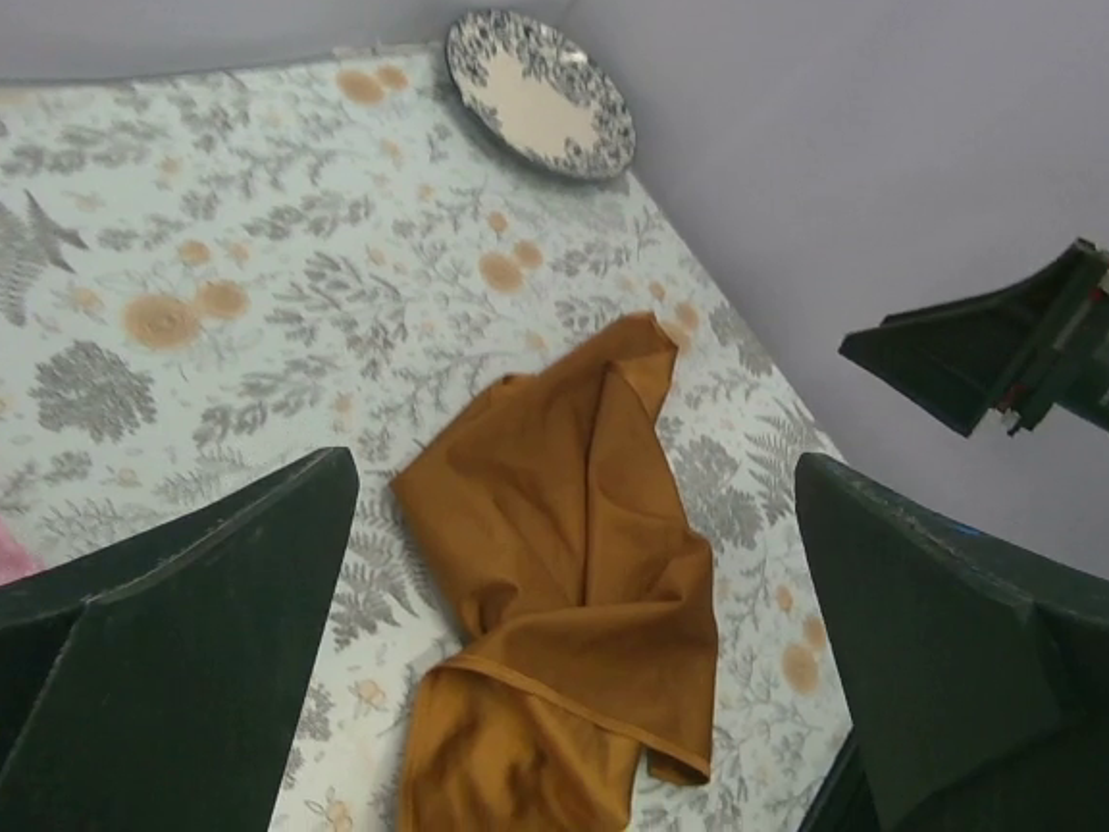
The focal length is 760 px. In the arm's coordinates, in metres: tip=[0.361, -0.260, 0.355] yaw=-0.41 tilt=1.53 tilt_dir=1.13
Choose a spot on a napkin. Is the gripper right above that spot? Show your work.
Napkin: at (570, 567)
Where the gripper would land: (220, 746)
Offset right in the image ≈ 0.187 m
Offset up in the image ≈ 0.129 m
Image right, in the arm's axes = (cos(yaw), sin(yaw)) = (cos(-0.41), sin(-0.41)) = (0.917, -0.399)
Image up, in the arm's axes = (-sin(yaw), cos(yaw)) = (0.399, 0.917)
Move = offset right × image right + offset up × image up = 0.187 × (0.917, -0.399) + 0.129 × (0.399, 0.917) = (0.223, 0.044) m
Target = tip + move = (0.361, -0.260) + (0.223, 0.044) = (0.584, -0.216) m
Distance to move = √(0.223² + 0.044²) = 0.227 m
Lined up (within 0.02 m)? 0.227 ≥ 0.02, so no
